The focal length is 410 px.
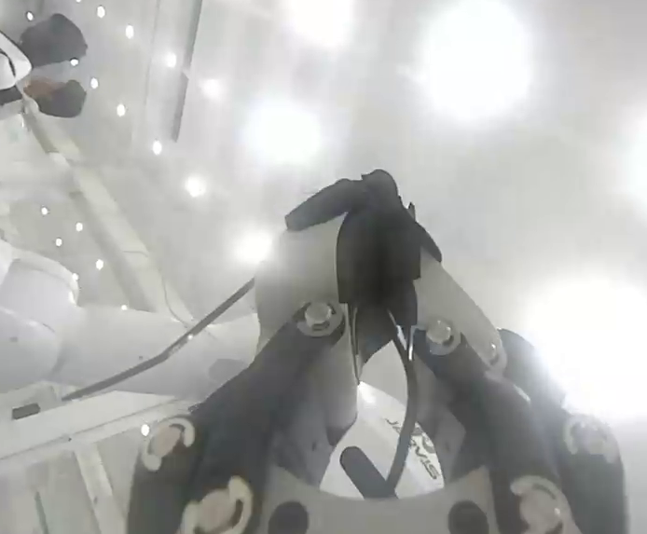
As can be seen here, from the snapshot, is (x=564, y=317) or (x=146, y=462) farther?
(x=564, y=317)

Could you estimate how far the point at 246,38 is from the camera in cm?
522.3

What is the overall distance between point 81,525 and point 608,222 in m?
5.947

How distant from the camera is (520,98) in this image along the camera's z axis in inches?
136.46

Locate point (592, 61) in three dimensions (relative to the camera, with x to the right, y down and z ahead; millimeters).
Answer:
(2342, -1790, 3116)

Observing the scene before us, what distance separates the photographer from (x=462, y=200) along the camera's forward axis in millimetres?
3876

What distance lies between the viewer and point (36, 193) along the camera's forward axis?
6.751 m

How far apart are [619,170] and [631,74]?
2.648 feet

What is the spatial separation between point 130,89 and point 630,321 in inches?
280.46

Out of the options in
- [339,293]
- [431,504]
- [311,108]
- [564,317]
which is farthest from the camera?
[311,108]

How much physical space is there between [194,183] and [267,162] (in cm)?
133.2

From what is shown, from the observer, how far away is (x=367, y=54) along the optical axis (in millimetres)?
4309

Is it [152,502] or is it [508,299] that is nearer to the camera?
[152,502]

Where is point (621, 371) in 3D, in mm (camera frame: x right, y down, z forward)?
(2685, 931, 3434)

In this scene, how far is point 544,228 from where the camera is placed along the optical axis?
3474 mm

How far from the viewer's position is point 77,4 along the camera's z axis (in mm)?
6577

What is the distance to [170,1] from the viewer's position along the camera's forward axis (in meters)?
5.792

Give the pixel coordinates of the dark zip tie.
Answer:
(414, 405)
